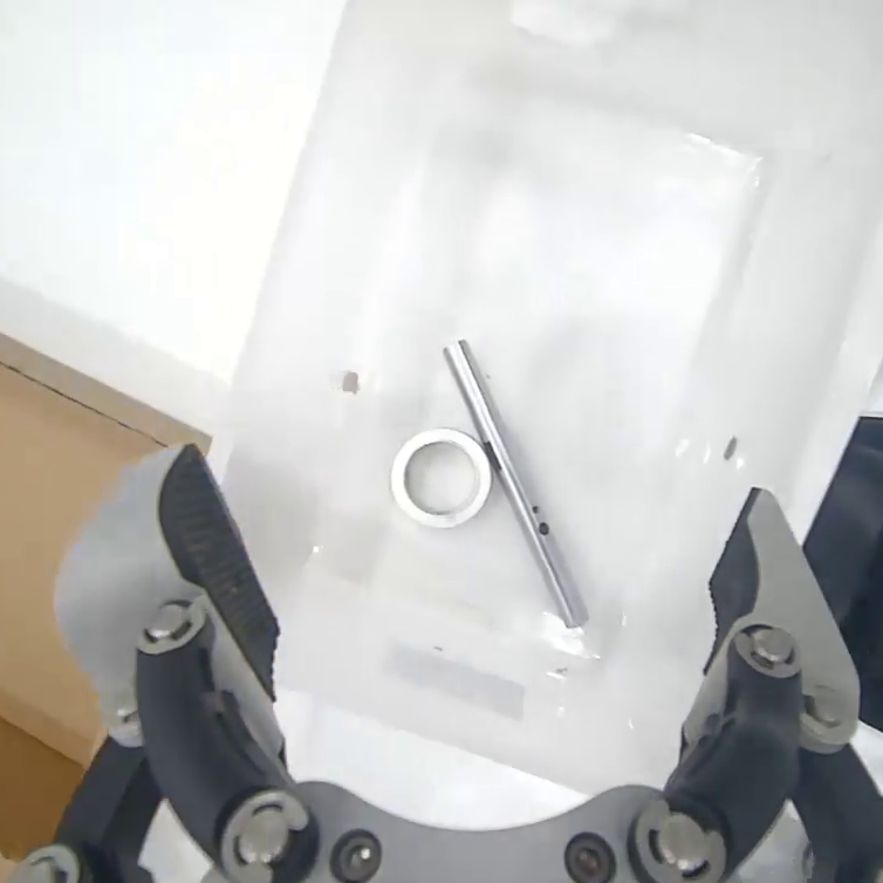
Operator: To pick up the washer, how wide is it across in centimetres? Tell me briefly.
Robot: About 5.2 cm across.
